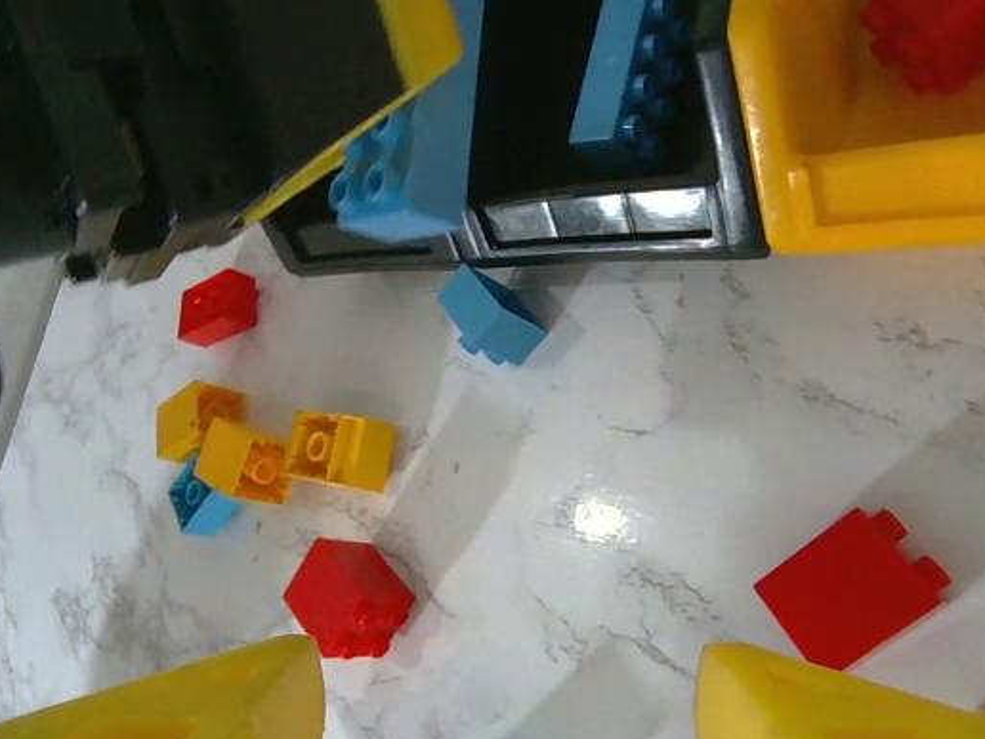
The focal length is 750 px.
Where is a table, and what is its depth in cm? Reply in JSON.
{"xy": [697, 459], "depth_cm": 25.5}
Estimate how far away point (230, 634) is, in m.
0.383
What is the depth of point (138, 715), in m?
0.071
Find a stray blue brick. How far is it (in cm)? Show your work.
Pixel: (493, 316)
Endpoints: (449, 280), (527, 358)
Span in the image = sqrt((527 - 449)^2 + (358 - 280)^2) = 110 px
Real span: about 4.4 cm
Depth = focal length * real span / span in the image = 750 * 4.4 / 110 = 30.0 cm
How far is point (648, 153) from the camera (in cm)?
27.9
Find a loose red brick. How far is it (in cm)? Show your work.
Pixel: (850, 587)
Endpoints: (789, 638), (904, 550)
Span in the image = sqrt((904 - 789)^2 + (638 - 550)^2) = 145 px
Real span: about 3.9 cm
Depth = focal length * real span / span in the image = 750 * 3.9 / 145 = 20.2 cm
